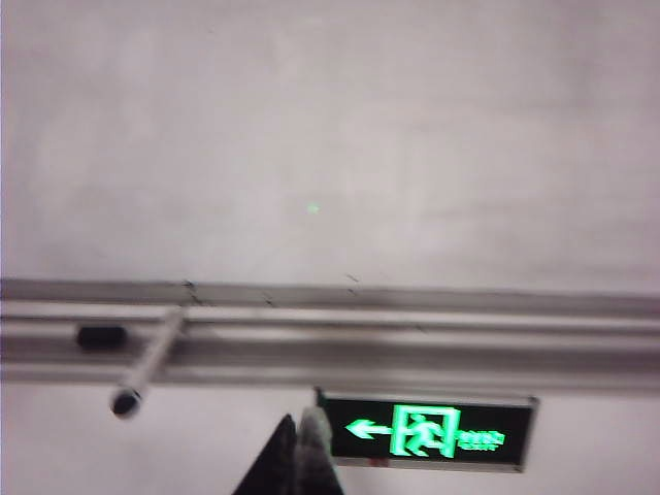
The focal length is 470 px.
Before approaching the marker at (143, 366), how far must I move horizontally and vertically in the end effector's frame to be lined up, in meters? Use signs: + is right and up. (-0.118, -0.144)
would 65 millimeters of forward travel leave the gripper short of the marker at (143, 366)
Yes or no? yes
